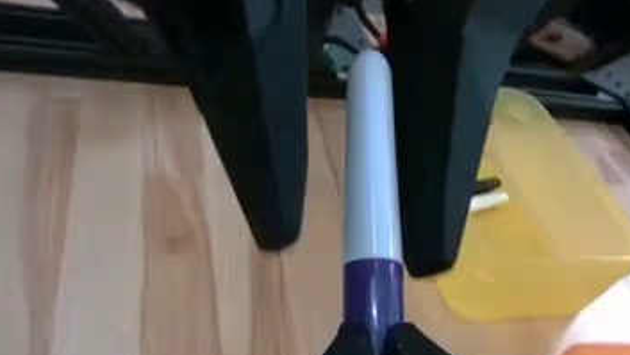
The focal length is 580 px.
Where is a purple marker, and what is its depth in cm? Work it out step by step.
Pixel: (375, 270)
Edges: (345, 260), (400, 260)
Apparent span = 400 - 345 = 55 px
Physical span ≈ 1.1 cm
Distance = focal length × physical span / apparent span = 580 × 1.1 / 55 = 11.6 cm
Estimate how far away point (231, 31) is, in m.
0.106
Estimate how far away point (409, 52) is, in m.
0.141
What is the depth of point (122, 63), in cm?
46.0
